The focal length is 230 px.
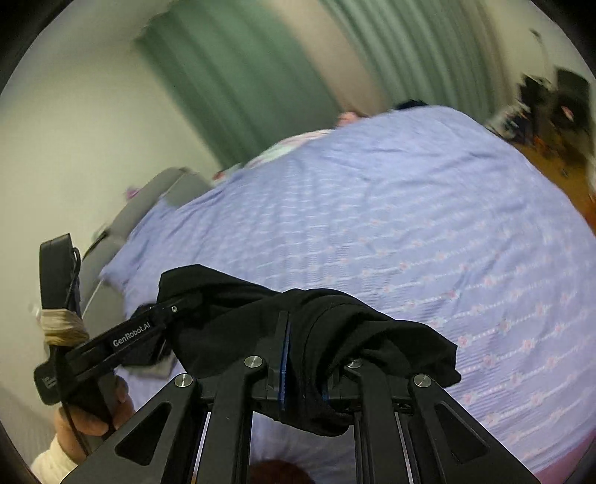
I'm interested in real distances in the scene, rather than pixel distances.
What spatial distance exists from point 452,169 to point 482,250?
0.341 metres

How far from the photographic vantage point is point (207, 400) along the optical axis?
62mm

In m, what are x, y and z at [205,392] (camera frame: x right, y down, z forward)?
(-0.033, 0.047, 0.064)

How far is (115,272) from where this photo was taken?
35.73 inches

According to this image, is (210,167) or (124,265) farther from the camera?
(210,167)

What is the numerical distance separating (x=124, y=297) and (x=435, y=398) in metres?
1.246

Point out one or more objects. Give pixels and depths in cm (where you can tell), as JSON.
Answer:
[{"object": "black pants", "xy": [335, 328]}, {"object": "bed sheet", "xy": [410, 223], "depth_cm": 51.7}]

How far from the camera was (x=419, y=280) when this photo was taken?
414 mm

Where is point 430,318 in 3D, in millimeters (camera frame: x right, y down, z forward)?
(233, 111, 353)

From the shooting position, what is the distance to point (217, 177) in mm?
2212

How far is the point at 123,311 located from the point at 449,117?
1.987 m

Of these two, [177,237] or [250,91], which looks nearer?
[177,237]

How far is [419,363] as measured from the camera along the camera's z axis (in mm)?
108

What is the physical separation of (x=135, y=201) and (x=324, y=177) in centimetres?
128.3

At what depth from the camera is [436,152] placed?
0.662m

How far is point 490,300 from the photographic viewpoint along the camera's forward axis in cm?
30.6

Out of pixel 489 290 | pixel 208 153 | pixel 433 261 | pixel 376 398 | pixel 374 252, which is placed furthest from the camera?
pixel 208 153

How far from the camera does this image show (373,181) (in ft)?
2.298
